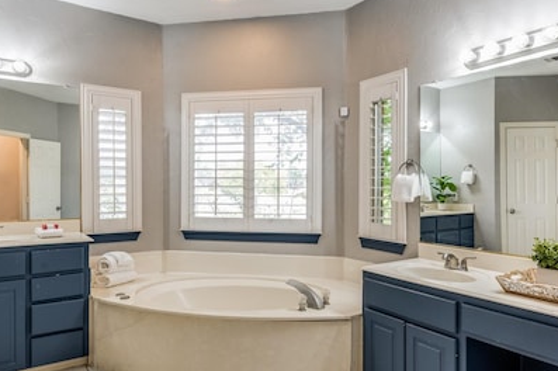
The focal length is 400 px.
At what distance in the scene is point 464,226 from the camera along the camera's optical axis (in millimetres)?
2433

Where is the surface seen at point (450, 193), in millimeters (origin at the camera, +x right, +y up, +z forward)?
(1107, -52, 2491)

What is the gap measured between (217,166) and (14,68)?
5.32ft

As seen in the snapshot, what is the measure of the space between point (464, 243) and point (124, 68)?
3.04 meters

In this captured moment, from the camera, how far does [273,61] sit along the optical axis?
11.3 ft

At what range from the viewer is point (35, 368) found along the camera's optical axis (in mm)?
2811

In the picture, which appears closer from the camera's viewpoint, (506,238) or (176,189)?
(506,238)

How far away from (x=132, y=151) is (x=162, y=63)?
83 centimetres

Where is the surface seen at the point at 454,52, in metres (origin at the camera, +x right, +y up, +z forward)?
(1.12, 0.84, 2.48)

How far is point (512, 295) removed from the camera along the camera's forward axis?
5.58ft

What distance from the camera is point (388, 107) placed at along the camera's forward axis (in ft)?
9.56

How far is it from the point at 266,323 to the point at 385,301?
71 centimetres

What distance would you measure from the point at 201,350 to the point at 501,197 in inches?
79.0

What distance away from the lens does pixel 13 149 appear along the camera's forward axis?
313 centimetres

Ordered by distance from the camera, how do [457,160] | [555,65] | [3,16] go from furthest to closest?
[3,16] > [457,160] > [555,65]

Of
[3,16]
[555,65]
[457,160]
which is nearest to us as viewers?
[555,65]

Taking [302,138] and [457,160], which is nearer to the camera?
[457,160]

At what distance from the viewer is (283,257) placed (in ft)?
11.0

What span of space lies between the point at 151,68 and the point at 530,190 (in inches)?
123

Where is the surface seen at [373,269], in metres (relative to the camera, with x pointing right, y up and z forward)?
(0.57, -0.50, 2.34)

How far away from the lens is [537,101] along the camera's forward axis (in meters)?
2.11

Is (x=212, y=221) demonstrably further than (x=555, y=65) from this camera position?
Yes

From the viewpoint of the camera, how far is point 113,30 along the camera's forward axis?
352cm
